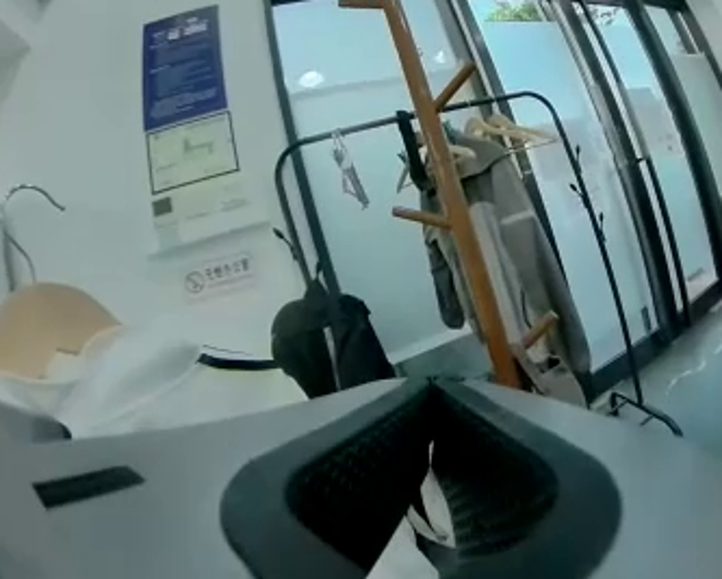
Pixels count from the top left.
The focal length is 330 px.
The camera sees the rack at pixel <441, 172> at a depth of 43 centimeters.
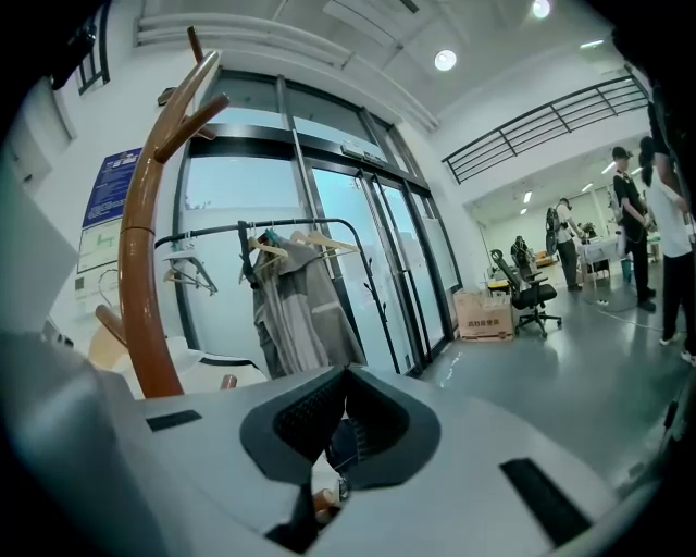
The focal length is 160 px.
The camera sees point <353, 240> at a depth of 143 centimeters.
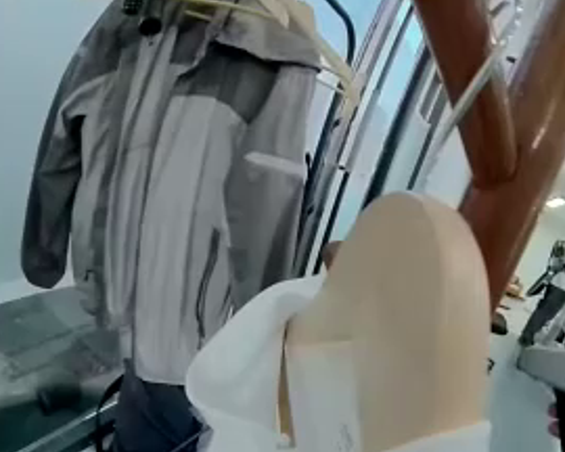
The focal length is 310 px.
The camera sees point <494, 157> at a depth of 9 centimeters.
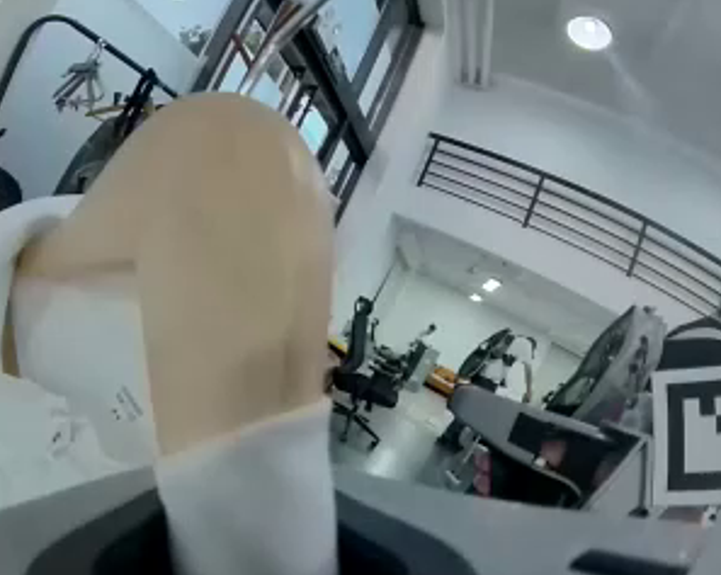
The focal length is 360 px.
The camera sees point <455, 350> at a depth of 594 centimeters.
